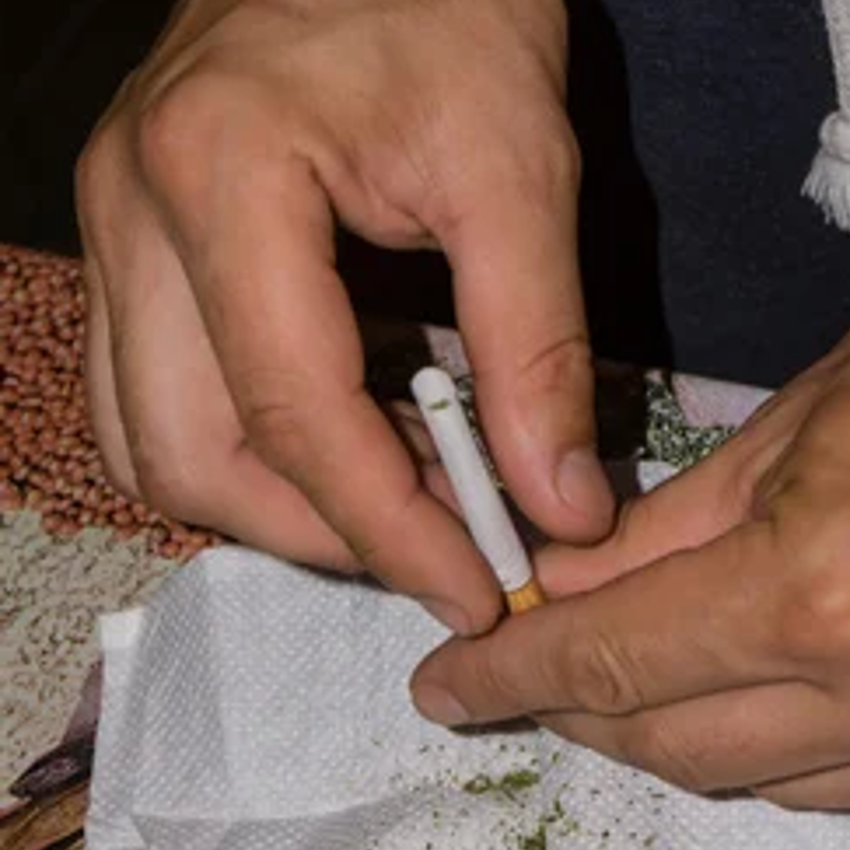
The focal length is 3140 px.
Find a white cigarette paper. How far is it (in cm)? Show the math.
Position in the image: (470, 480)
Endpoints: (425, 372), (519, 589)
Apparent size = sqrt((519 - 425)^2 + (589 - 372)^2) = 236 px
Physical size ≈ 4.8 cm
Distance = focal length * physical size / apparent size = 3140 * 4.8 / 236 = 63.9 cm
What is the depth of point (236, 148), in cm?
62.7
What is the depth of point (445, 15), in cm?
65.3
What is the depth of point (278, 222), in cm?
62.2
